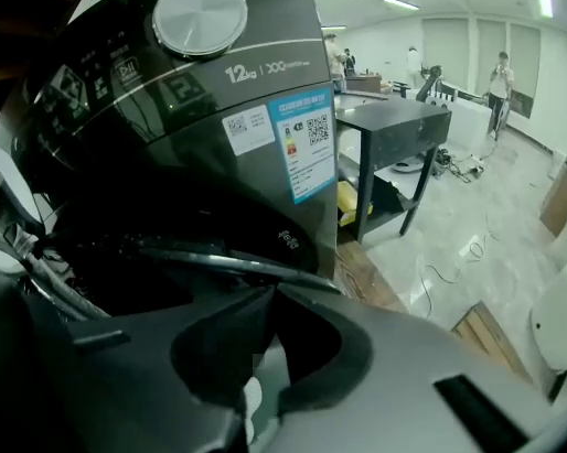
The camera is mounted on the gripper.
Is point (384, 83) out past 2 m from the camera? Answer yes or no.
yes

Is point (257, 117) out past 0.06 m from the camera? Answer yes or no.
yes

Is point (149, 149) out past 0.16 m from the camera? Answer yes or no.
no

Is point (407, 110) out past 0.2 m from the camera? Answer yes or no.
yes

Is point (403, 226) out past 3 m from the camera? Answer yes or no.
no

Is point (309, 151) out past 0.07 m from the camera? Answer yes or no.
yes

